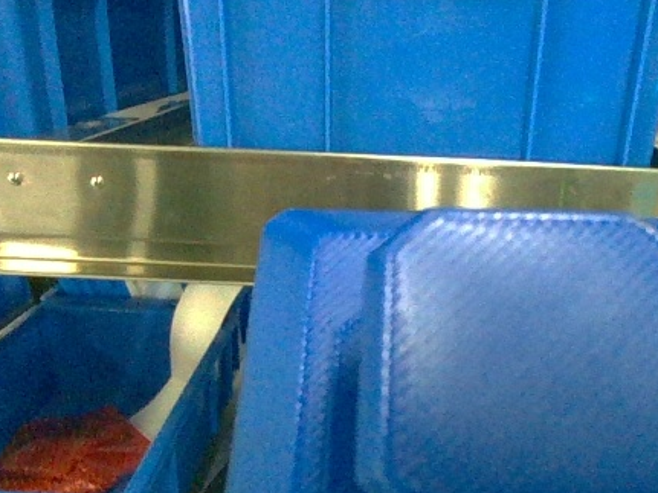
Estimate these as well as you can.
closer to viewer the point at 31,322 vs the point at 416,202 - The point at 416,202
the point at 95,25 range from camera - 52.4 centimetres
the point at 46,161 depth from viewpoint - 40.6 centimetres
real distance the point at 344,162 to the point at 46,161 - 18.4 centimetres
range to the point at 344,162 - 39.7 centimetres
